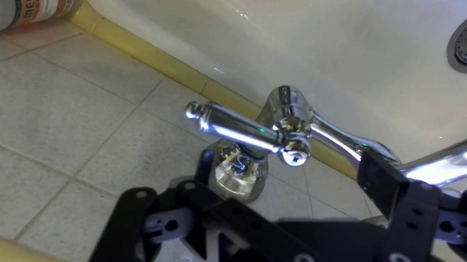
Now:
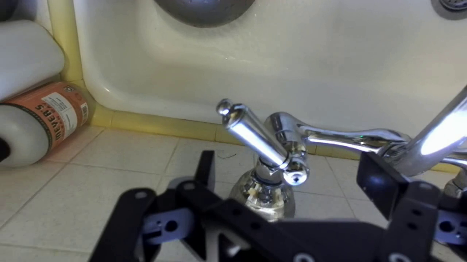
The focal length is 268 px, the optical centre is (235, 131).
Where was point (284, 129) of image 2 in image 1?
[292, 104]
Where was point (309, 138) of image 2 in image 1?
[311, 125]
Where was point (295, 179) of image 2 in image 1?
[294, 159]
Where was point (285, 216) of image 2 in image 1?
[252, 193]
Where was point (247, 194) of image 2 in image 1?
[223, 158]
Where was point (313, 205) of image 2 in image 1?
[279, 191]
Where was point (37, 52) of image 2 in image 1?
out of view
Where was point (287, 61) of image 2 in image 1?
[298, 45]
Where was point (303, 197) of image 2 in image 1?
[272, 181]
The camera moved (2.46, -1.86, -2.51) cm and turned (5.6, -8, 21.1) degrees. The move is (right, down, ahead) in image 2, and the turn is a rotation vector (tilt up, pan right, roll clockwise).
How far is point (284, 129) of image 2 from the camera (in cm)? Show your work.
In image 1: (292, 104)
Lens distortion: small
With the camera's turn undone = (292, 104) rotated by (-5.6, 8, -21.1) degrees = (322, 103)
Parallax in x = 322 − 284 = 38 px
Pixels from centre = 322 − 235 = 87 px
Depth = (focal length × move right − pixels from centre × move ahead) ÷ parallax = (268 × 2.46 − 87 × (-2.51)) ÷ 38 = (659.28 − (-218.37)) ÷ 38 = 877.65 ÷ 38 = 23.1 cm
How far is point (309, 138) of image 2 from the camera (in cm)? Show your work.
In image 1: (311, 125)
Lens distortion: small
With the camera's turn undone = (311, 125) rotated by (-5.6, 8, -21.1) degrees = (349, 116)
Parallax in x = 349 − 309 = 40 px
Pixels from centre = 349 − 235 = 114 px
Depth = (focal length × move right − pixels from centre × move ahead) ÷ parallax = (268 × 2.46 − 114 × (-2.51)) ÷ 40 = (659.28 − (-286.14)) ÷ 40 = 945.42 ÷ 40 = 23.6 cm
